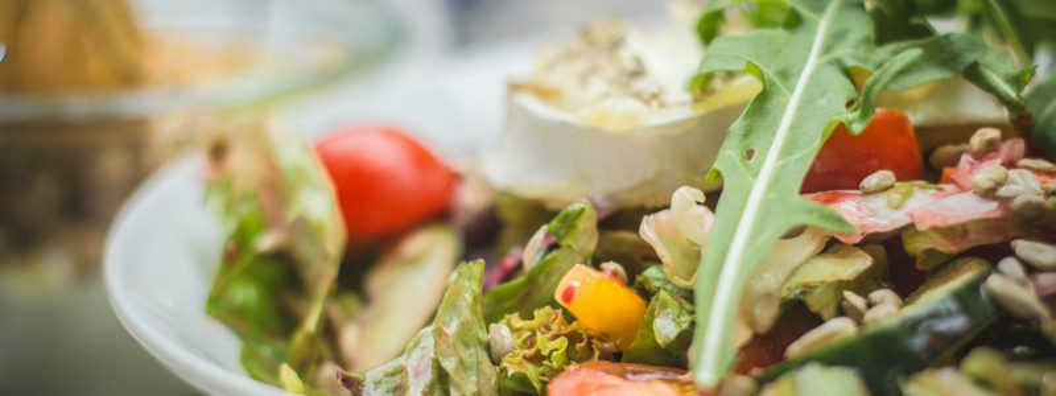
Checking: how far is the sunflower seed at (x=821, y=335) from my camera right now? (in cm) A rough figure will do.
about 12cm
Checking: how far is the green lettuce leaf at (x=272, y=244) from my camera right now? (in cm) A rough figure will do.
about 19cm
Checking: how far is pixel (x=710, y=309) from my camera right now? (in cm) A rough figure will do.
about 12cm
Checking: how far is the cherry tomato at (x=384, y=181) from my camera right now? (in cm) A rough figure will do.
about 21cm
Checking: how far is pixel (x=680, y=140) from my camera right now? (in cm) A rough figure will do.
about 16cm
